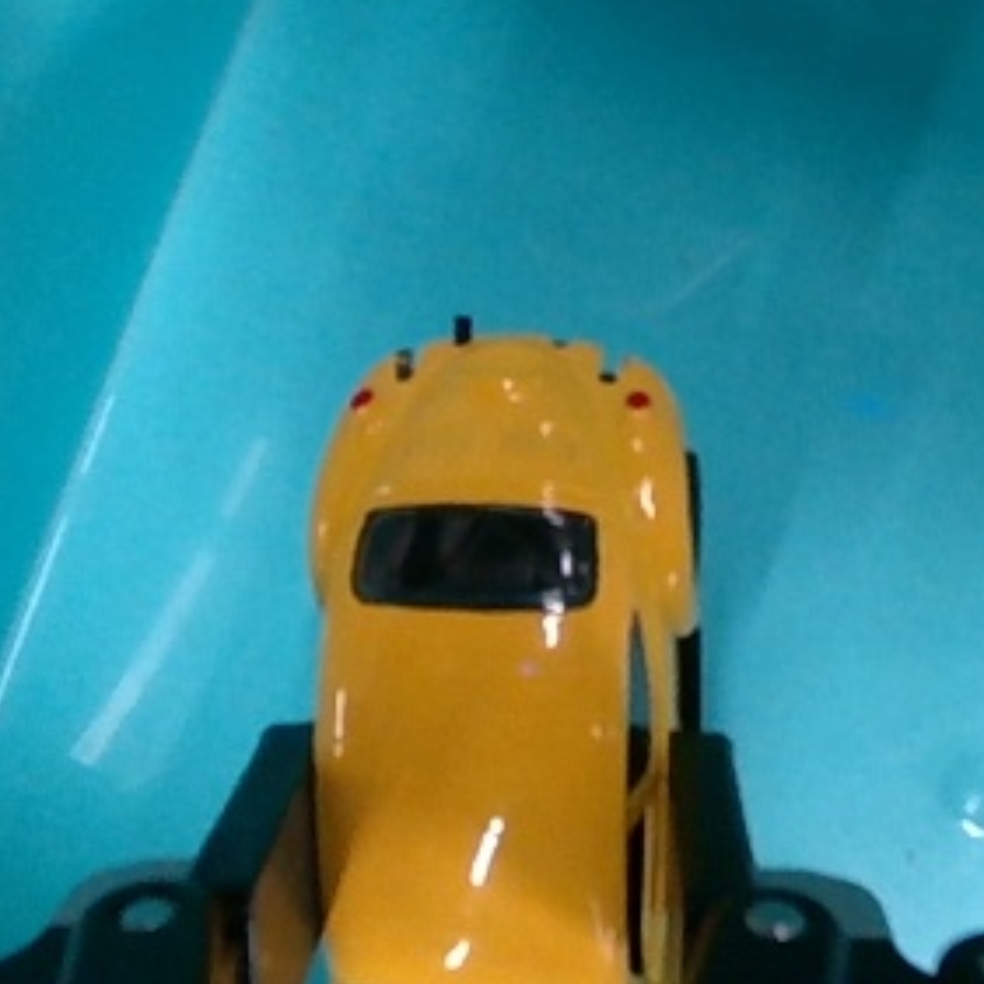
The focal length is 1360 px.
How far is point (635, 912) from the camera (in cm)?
13.8
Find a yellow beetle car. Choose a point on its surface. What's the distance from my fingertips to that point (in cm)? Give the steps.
Where the fingertips would meet: pixel (503, 810), depth ≈ 16.4 cm
Yellow beetle car: pixel (502, 506), depth ≈ 14.1 cm
Forward = object depth - fingertip depth = 14.1 - 16.4 = -2.3 cm
Right of the fingertips ≈ 0.1 cm
Down from the fingertips ≈ -4.0 cm
Distance = √(forward² + right² + down²) = √((-2.3)² + 0.1² + (-4.0)²) = 4.6 cm
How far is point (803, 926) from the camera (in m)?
0.114
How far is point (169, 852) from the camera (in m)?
0.218
